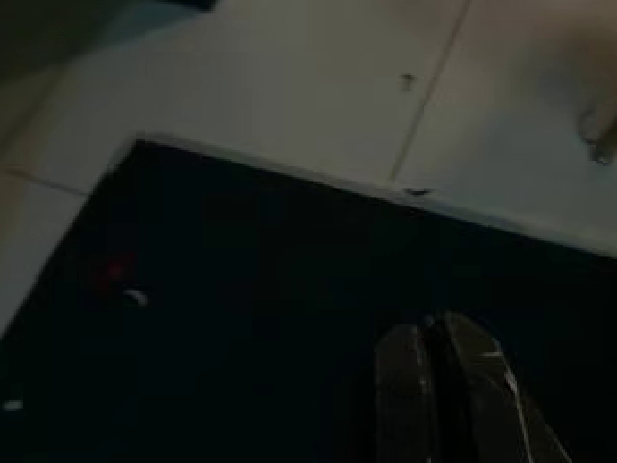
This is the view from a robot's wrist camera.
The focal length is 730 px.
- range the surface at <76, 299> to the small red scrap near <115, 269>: 5.9 cm.
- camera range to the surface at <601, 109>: 101.0 cm.
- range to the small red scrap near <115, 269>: 95.7 cm.
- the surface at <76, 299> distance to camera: 94.4 cm.
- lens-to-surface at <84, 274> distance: 96.1 cm.
